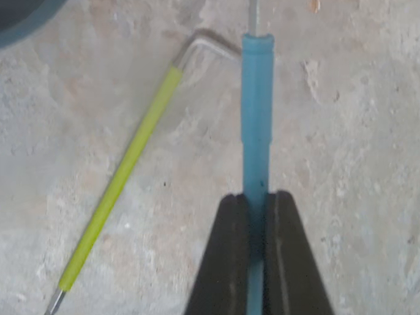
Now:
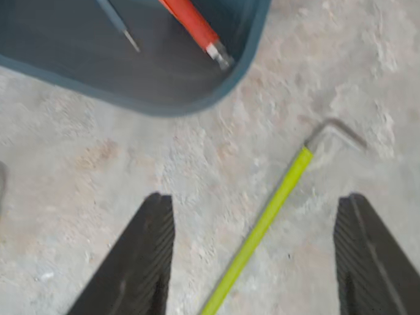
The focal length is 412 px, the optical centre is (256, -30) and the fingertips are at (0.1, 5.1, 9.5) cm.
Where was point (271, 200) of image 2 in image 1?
[138, 131]
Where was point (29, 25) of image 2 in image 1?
out of view
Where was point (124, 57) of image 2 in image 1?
out of view
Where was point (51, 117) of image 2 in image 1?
out of view
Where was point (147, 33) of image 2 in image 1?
out of view
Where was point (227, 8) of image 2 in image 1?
out of view
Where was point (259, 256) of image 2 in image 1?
[130, 192]
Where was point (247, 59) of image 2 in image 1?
out of view
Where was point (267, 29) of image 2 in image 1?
out of view
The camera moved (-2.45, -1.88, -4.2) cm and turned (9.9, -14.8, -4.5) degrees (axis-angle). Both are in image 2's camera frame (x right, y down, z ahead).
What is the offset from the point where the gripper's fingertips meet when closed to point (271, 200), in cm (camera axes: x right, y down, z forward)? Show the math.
Same point in image 1: (138, 131)
Lens distortion: small
With the camera's turn undone = (138, 131) rotated by (-9.9, 14.8, 4.5) degrees = (227, 204)
Parallax in x = 227 - 271 = -44 px
Pixels from centre = 227 - 256 = -29 px
Depth = (focal length * move right - pixels from centre * move ahead) / parallax = (412 * (-2.45) - (-29) * (-4.2)) / (-44) = (-1009.4 - 121.8) / (-44) = -1131.2 / (-44) = 25.7 cm
Right of the camera ~ 0.9 cm
Down from the camera ~ 13.4 cm
Offset = (right, down, depth) - fingertips = (0.9, 13.4, 25.7) - (0.1, 5.1, 9.5) = (0.8, 8.3, 16.2) cm
If I closed now, would that point be between the fingertips? no
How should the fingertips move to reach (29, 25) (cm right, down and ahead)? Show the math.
Same point in image 1: out of view, so can't triangulate
Estimated depth ~ 30.3 cm
Right of the camera ~ -16.7 cm
Down from the camera ~ 3.8 cm
Offset = (right, down, depth) - fingertips = (-16.7, 3.8, 30.3) - (0.1, 5.1, 9.5) = (-16.8, -1.3, 20.8) cm
If I closed now, would that point be between the fingertips? no
